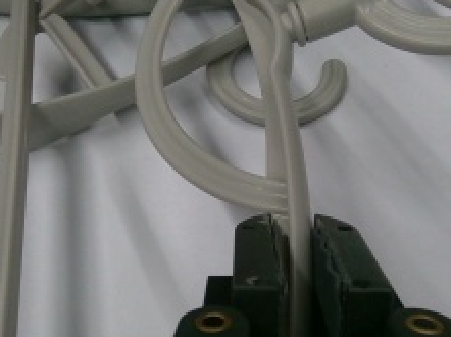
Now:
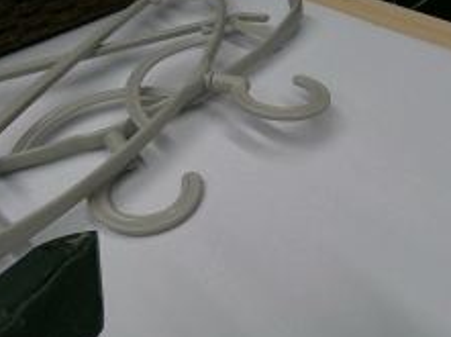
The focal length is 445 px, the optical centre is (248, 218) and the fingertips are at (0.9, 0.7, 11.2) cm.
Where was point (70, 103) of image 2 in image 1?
out of view
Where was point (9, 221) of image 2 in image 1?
[117, 74]
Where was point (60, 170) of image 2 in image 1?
[179, 25]
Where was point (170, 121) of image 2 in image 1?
out of view
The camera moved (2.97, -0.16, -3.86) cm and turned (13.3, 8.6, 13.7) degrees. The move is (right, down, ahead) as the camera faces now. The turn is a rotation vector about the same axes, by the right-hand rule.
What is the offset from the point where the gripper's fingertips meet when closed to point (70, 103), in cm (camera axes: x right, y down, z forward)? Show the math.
In image 1: out of view, so can't triangulate
Depth by eye ≈ 31.4 cm
Right of the camera = (x - centre x) × depth / focal length = (70 - 248) × 31.4 / 445 = -12.6 cm
Down from the camera = (y - centre y) × depth / focal length = (103 - 218) × 31.4 / 445 = -8.1 cm
From the fingertips = (right, down, depth) - fingertips = (-12.6, -8.1, 31.4) - (0.9, 0.7, 11.2) = (-13.5, -8.8, 20.2) cm
Between the fingers? no
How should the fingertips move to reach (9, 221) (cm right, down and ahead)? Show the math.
In image 1: (117, 74)
Lens distortion: small
Corrected for the turn = (117, 74) rotated by (-13.3, -8.6, -13.7) degrees = (28, 219)
Parallax in x = 28 - 9 = 19 px
Pixels from centre = 28 - 248 = -220 px
Depth = (focal length × move right - pixels from centre × move ahead) / parallax = (445 × 2.97 - (-220) × (-3.86)) / 19 = (1321.65 - 849.2) / 19 = 472.45 / 19 = 24.9 cm
Right of the camera = (x - centre x) × depth / focal length = (9 - 248) × 24.9 / 445 = -13.4 cm
Down from the camera = (y - centre y) × depth / focal length = (221 - 218) × 24.9 / 445 = 0.2 cm
From the fingertips = (right, down, depth) - fingertips = (-13.4, 0.2, 24.9) - (0.9, 0.7, 11.2) = (-14.3, -0.5, 13.7) cm
Between the fingers? no
